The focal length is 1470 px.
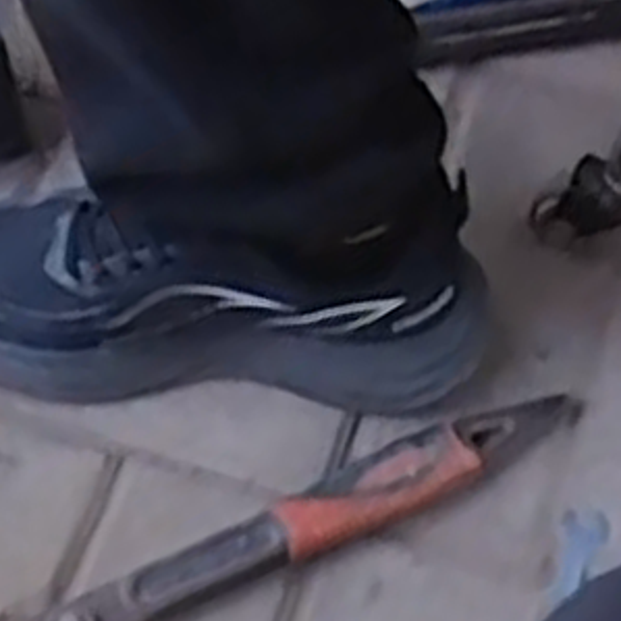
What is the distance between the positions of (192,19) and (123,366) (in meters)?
0.201

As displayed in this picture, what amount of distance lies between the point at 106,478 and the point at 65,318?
81 mm

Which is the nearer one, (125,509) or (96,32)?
(96,32)

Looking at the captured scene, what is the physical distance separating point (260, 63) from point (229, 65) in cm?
1.3

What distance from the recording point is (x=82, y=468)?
26.80 inches

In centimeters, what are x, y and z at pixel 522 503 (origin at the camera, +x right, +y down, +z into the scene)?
(9.8, 8.9, 68.2)

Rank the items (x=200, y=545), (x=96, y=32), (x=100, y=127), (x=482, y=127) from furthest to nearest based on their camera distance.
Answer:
(x=482, y=127)
(x=200, y=545)
(x=100, y=127)
(x=96, y=32)

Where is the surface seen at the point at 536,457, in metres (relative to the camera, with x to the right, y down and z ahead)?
(0.106, 0.069, 0.695)

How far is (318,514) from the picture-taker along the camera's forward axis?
0.648 m

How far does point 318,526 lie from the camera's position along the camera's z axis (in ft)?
2.124

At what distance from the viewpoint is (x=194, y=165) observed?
1.874 feet

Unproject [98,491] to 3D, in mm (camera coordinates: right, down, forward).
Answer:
(-98, 84, 675)

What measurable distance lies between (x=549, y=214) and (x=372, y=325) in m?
0.144

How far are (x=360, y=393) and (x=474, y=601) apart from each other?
11.2cm

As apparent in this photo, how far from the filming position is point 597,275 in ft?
2.521

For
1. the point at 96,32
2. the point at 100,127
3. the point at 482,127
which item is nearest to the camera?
the point at 96,32

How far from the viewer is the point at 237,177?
0.576 metres

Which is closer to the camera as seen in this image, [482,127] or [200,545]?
[200,545]

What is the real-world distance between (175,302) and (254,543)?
0.112 meters

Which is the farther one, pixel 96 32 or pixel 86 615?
pixel 86 615

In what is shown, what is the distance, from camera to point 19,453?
2.234 ft

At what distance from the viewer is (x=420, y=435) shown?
26.83 inches

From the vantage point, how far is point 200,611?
0.626m
